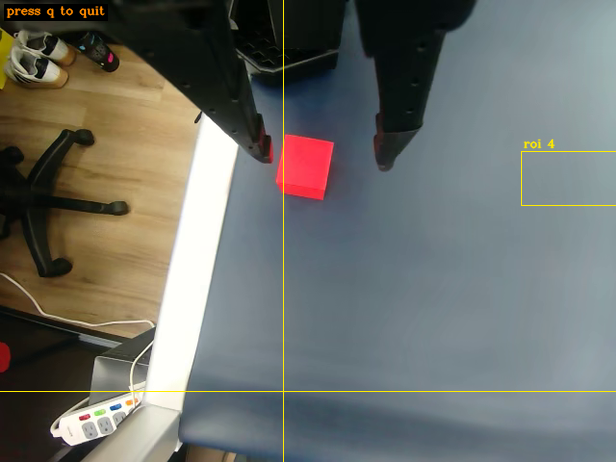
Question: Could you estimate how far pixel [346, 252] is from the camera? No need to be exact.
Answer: 8 inches

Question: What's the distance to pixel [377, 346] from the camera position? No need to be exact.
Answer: 8 inches

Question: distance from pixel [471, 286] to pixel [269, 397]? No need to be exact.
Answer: 8 inches

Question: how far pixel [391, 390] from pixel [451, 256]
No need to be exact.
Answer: 5 inches

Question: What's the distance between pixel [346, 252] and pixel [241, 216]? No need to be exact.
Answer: 4 inches

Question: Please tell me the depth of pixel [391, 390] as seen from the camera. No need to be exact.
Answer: 8 inches

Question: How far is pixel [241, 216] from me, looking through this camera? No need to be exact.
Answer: 8 inches

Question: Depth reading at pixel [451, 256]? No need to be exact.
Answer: 8 inches

